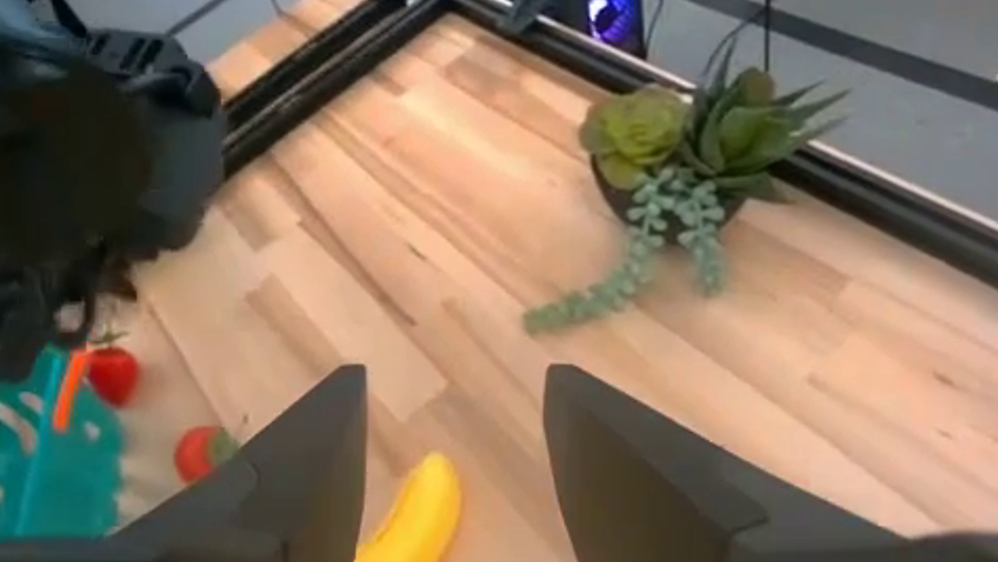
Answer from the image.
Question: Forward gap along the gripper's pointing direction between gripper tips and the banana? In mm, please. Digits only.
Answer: 184

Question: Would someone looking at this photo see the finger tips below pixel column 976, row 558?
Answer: no

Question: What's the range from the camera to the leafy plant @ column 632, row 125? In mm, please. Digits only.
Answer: 410

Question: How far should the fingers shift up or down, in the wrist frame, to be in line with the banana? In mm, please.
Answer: down by 210

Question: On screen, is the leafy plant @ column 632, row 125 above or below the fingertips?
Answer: above

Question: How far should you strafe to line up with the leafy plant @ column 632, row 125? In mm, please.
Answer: right by 128

